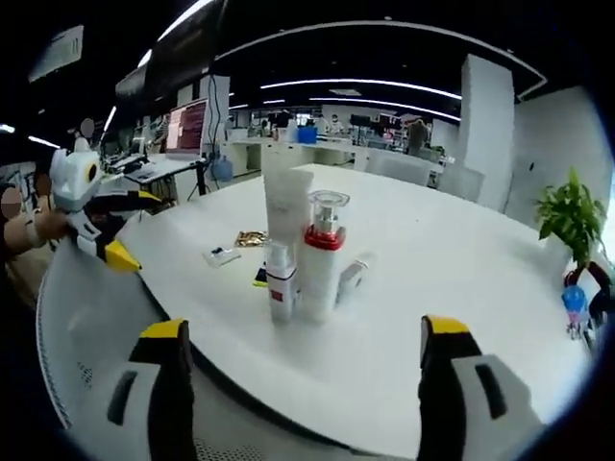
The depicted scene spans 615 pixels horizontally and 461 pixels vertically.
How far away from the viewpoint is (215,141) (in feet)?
11.47

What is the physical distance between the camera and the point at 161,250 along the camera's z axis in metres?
0.37

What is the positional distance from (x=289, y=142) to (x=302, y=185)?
9.405 ft

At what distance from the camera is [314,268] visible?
21.1 cm

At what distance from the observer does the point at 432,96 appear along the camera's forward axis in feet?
11.48

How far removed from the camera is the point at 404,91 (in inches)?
150.56

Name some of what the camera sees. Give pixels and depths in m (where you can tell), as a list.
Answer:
- tall white tube [286,204]: 0.209 m
- red band [325,238]
- white table [452,289]: 0.290 m
- potted plant [573,216]

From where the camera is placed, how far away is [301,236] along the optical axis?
21.5 centimetres

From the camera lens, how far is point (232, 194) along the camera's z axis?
69.2cm

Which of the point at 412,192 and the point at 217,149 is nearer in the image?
the point at 412,192

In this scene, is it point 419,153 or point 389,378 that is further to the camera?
point 419,153

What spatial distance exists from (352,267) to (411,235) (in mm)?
256

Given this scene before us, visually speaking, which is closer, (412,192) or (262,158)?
(412,192)

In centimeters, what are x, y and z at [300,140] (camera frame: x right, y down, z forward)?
(-6.8, -136.7, 288.1)

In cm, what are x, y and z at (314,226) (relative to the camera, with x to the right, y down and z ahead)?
(1.0, -0.4, 20.5)

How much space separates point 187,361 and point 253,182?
0.83 m

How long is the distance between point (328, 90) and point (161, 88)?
5.31 m

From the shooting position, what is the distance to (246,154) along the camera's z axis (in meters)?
3.67
